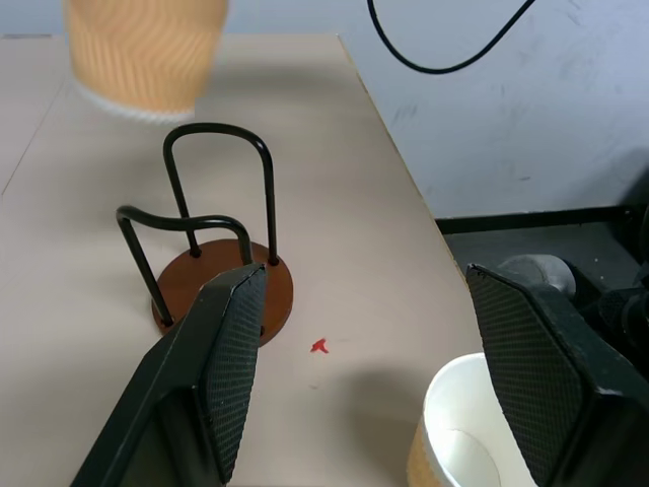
Pixel (31, 150) — depth? Use cm. No need to be exact.
Answer: 41 cm.
how far away is pixel (575, 415) from the camera in this shot
Use cm. No need to be exact.
Answer: 6 cm.
Depth-wise, pixel (529, 298) or pixel (17, 287): which comes first?
Answer: Pixel (529, 298).
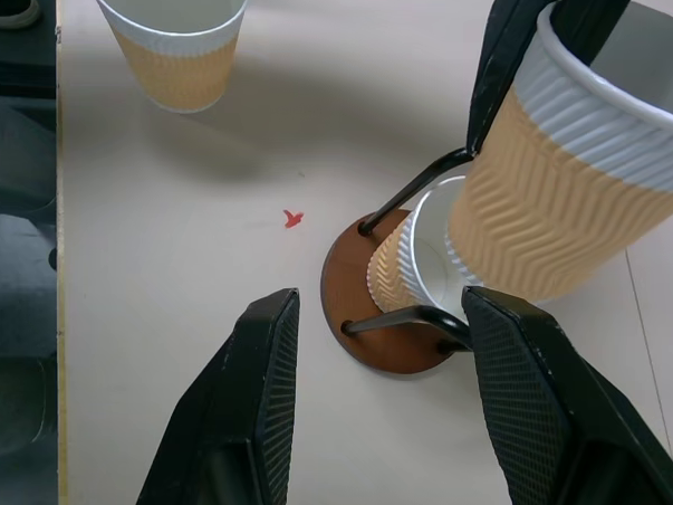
Pixel (412, 413) — depth? Use cm. No need to be exact.
Answer: 28 cm.
how far away is pixel (515, 40) from the camera in this shot
Use cm. No need to be exact.
Answer: 13 cm.
Depth-wise, pixel (29, 251) or pixel (108, 116): which comes first?
Answer: Pixel (108, 116).
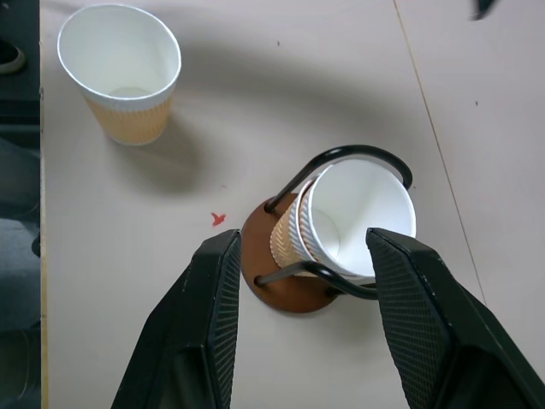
Pixel (455, 136) — depth? Use cm. No need to be exact.
Answer: 41 cm.
how far away is pixel (395, 236) from the camera in this shot
Use cm. No need to be exact.
Answer: 10 cm.
Depth-wise, pixel (346, 159) or pixel (201, 185): which comes first?
Answer: Pixel (346, 159).
